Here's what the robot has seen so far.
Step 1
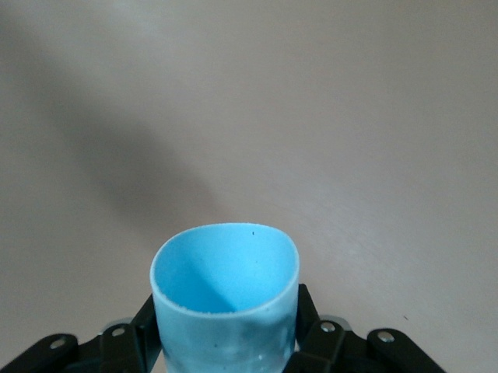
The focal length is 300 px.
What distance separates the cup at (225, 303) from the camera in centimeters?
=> 19
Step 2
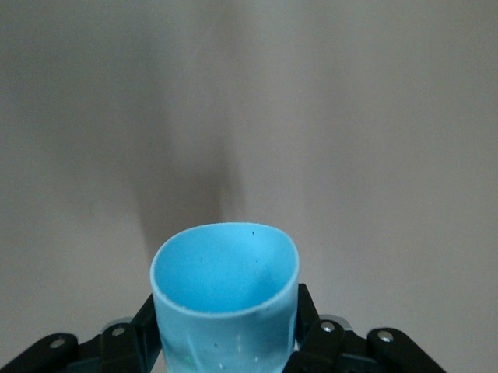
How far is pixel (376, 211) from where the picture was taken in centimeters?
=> 27
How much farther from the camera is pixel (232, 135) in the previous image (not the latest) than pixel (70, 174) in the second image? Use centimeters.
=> 12
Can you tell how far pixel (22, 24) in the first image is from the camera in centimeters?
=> 33
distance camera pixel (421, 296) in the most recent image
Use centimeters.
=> 27
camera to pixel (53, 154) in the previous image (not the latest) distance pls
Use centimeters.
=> 34
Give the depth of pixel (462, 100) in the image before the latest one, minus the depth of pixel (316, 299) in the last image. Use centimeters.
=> 9
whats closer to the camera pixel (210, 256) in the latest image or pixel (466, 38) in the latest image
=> pixel (210, 256) in the latest image
